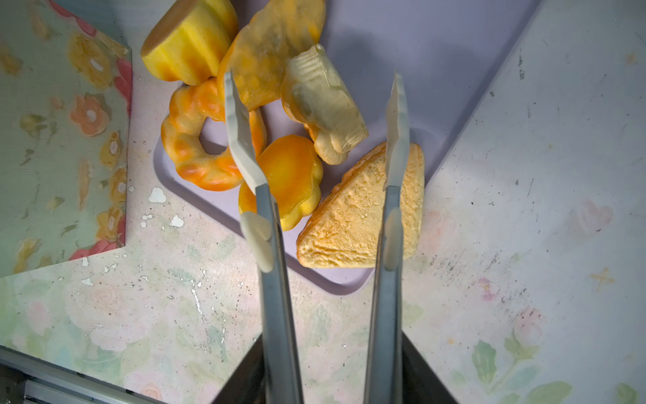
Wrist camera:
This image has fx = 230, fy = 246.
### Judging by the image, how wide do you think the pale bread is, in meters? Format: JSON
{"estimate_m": 0.042}

